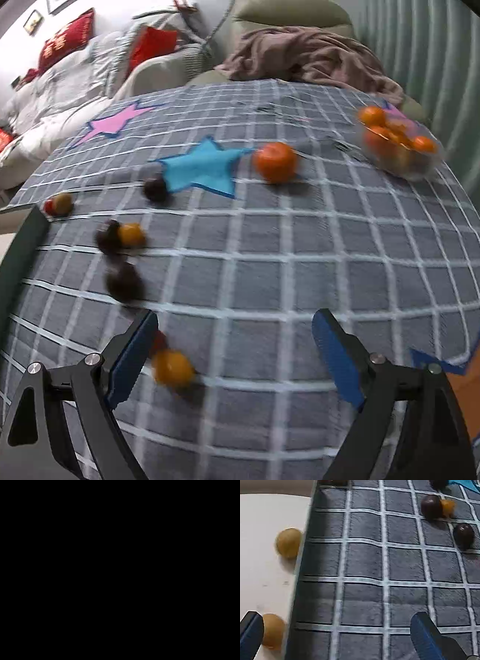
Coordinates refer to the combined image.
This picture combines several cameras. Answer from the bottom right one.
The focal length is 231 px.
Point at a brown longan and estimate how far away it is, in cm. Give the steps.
Pixel: (289, 543)
Opposite edges: (283, 558), (291, 527)
Size in the image = sqrt((291 - 283)^2 + (558 - 527)^2) = 32 px
True size ≈ 2.8 cm
Distance = focal length * true size / size in the image = 231 * 2.8 / 32 = 20.2 cm
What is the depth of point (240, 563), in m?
0.20
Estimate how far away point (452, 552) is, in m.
0.21
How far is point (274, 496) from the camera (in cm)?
25.6
